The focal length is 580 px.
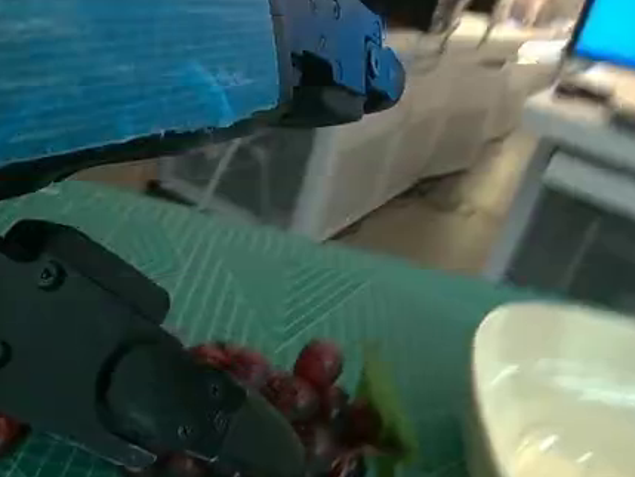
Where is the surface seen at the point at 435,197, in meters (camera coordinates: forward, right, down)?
(3.022, 0.606, -0.210)

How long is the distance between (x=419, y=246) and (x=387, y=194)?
1.027 feet

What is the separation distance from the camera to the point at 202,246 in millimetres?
403

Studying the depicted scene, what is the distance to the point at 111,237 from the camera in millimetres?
382

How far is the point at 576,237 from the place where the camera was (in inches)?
60.03

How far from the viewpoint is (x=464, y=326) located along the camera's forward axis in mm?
407

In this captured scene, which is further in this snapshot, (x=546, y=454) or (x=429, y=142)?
(x=429, y=142)

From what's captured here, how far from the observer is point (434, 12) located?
1.953m

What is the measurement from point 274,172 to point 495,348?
1.748 m

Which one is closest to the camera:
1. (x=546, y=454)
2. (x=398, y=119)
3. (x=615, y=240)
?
(x=546, y=454)

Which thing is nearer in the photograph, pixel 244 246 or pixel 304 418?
pixel 304 418

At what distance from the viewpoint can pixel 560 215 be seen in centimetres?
151.4

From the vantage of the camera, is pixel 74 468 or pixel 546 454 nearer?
pixel 74 468

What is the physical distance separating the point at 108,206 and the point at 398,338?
227 millimetres

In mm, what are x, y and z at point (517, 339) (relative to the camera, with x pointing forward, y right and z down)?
(330, 111, 56)

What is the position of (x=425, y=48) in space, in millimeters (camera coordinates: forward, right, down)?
(2062, 380, -673)

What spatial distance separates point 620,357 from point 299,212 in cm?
171.9

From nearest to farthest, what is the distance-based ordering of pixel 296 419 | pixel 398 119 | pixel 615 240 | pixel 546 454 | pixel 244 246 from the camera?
pixel 296 419
pixel 546 454
pixel 244 246
pixel 615 240
pixel 398 119

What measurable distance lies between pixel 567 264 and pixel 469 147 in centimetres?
204.3

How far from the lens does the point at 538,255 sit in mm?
1577

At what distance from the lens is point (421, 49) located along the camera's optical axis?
2.028 metres

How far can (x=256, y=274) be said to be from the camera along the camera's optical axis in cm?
39.0

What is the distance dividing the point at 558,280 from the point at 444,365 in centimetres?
135.6
